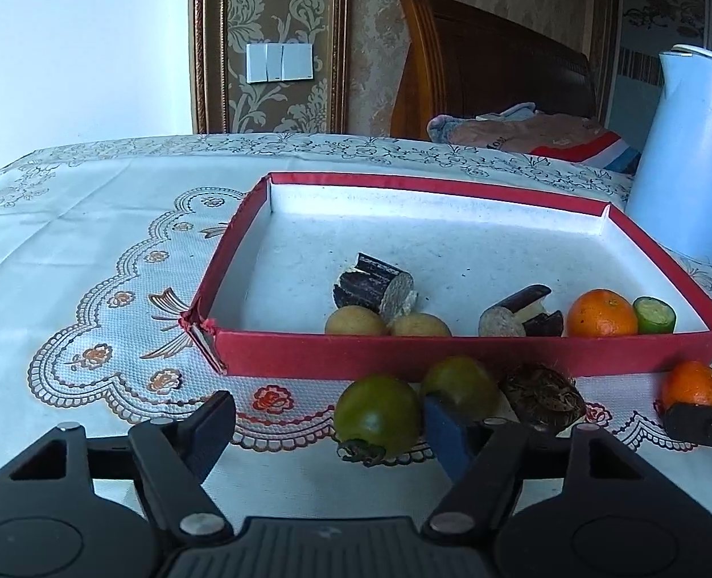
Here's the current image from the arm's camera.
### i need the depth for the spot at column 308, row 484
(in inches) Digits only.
5.8

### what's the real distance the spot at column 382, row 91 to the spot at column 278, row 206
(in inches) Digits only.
38.7

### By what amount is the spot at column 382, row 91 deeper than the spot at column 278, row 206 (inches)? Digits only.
32.5

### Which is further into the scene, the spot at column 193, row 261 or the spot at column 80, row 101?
spot at column 80, row 101

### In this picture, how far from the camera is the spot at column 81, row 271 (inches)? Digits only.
10.0

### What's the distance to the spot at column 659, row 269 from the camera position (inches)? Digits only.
10.9

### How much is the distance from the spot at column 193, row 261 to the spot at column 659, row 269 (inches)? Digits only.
13.9

